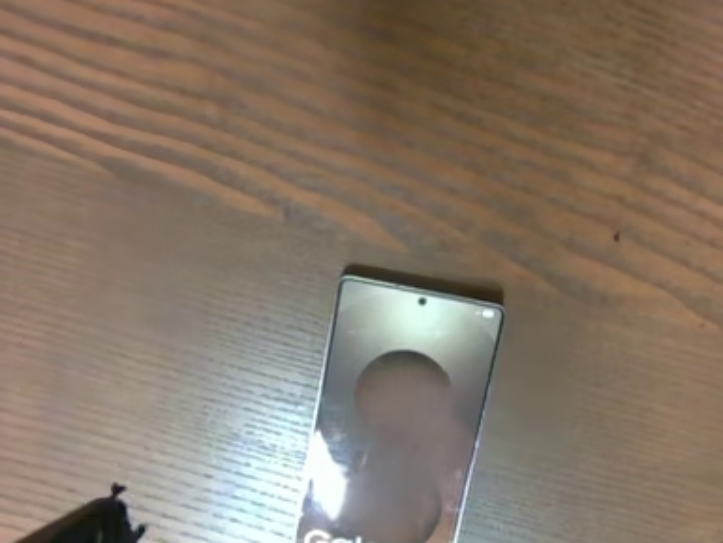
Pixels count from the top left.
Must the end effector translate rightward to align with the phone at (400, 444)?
no
